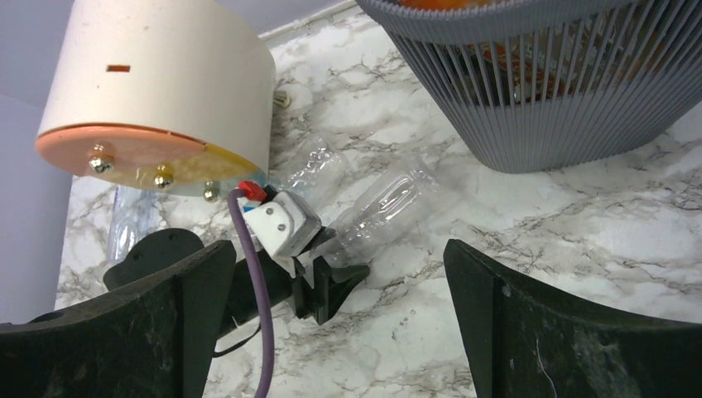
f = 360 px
**Fill the blank with right or left so the sentence is correct for the camera view: 'The gripper is not to the ___ of the shiny knob at (101, 162).'**
Left.

**Of the right or left border of the picture, which does the bin at (561, 79) sit away from?**
Left.

**Should the camera pan right to bring the shiny knob at (101, 162) to the centre of the shot?**
No.

